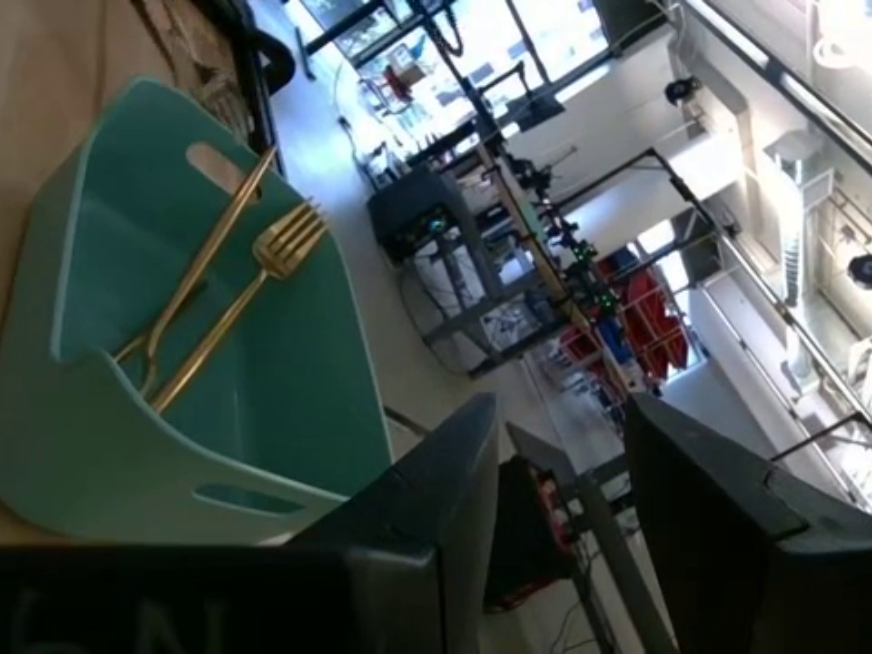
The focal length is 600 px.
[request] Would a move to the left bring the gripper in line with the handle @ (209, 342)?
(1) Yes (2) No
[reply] 1
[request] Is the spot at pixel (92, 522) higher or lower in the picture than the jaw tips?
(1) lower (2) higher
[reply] 1
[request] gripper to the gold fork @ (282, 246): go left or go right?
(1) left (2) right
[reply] 1
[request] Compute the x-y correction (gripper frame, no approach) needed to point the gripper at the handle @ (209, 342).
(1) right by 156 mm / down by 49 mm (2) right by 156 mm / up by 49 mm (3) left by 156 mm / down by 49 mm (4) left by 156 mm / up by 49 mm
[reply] 3
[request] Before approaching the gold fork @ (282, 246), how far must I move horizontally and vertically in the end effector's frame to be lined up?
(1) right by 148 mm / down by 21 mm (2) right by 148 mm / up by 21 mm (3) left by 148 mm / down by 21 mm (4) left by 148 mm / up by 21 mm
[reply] 3
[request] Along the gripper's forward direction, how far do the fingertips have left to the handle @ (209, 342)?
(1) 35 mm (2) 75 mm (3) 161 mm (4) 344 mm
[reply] 3
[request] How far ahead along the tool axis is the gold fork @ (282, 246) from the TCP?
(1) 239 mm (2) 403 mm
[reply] 1
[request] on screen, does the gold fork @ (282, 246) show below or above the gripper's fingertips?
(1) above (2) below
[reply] 1
